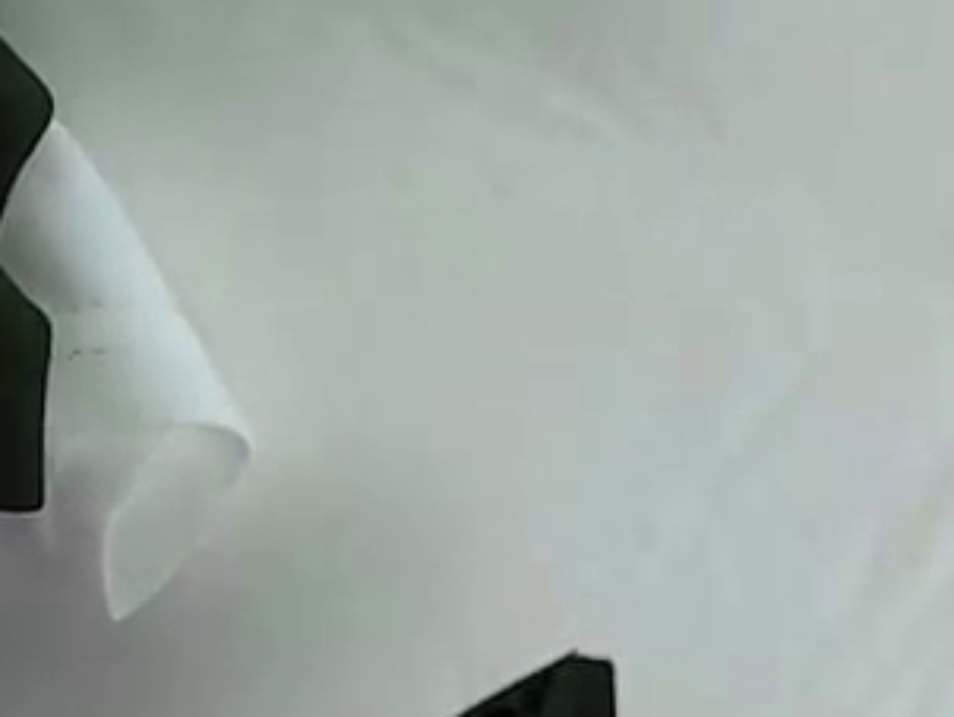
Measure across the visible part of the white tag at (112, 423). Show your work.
Real size ≈ 4.8 cm
Edge pixels: (0, 231), (188, 553)
Size in the image = √((188 − 0)² + (553 − 231)²) = 373 px
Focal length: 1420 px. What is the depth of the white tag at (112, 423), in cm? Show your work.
Distance = focal length × real size / size in the image = 1420 × 4.8 / 373 = 18.3 cm
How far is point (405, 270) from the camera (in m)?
0.20
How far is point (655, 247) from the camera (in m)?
0.20
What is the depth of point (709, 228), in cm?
20.1
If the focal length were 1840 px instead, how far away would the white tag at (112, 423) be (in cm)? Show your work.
Distance = focal length × real size / size in the image = 1840 × 4.8 / 373 = 23.7 cm
